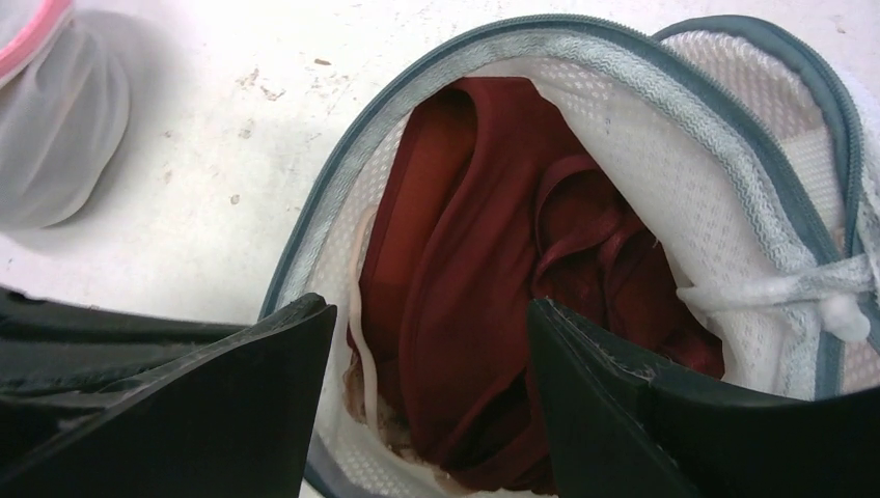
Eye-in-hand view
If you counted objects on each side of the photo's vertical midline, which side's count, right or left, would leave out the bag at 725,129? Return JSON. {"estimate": "left"}
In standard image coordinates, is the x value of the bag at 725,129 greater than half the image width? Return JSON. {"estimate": "yes"}
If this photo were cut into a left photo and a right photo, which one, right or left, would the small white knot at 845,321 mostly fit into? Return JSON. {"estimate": "right"}
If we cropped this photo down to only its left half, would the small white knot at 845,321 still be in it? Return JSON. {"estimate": "no"}
